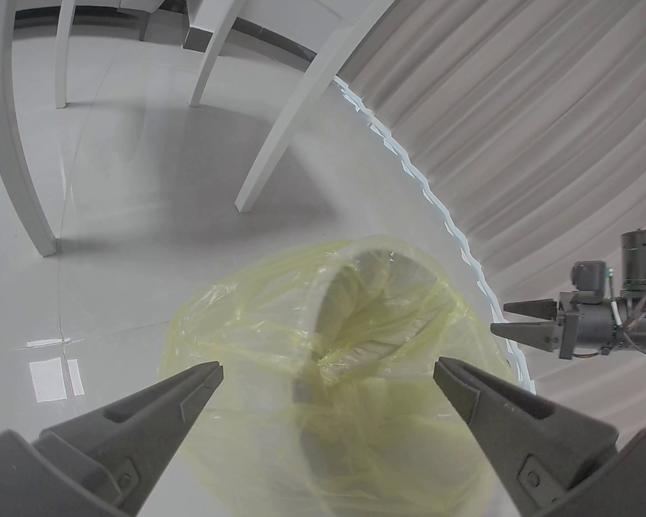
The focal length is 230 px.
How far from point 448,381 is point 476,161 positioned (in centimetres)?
137.8

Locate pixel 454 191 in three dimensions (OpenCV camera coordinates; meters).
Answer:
(0.752, -0.382, 1.199)

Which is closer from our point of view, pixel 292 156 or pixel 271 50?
pixel 292 156

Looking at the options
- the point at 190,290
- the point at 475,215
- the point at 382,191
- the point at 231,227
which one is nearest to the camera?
the point at 190,290

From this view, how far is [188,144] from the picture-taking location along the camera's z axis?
1.426 ft

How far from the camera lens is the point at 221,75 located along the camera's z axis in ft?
2.19

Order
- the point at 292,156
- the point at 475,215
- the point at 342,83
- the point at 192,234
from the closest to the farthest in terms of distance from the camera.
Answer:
the point at 192,234 < the point at 292,156 < the point at 475,215 < the point at 342,83

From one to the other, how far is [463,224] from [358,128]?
0.80 metres

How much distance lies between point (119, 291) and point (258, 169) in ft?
0.91

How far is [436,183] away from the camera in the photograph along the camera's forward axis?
1.24 metres

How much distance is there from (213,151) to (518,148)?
1382mm

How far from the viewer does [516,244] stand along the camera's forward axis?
101.0cm

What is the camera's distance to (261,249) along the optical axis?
1.384 feet

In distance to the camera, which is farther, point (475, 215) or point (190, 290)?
point (475, 215)

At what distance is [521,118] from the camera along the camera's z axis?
0.84 metres

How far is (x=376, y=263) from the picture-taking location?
0.630 ft

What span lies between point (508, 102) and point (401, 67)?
0.73 meters

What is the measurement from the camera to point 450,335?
0.23 m

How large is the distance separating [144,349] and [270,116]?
75.2 centimetres

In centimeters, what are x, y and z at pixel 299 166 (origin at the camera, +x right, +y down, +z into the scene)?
(-6.6, -26.2, 63.5)

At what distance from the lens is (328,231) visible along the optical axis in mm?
561

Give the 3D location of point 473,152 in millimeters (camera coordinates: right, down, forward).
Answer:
(818, -570, 1054)
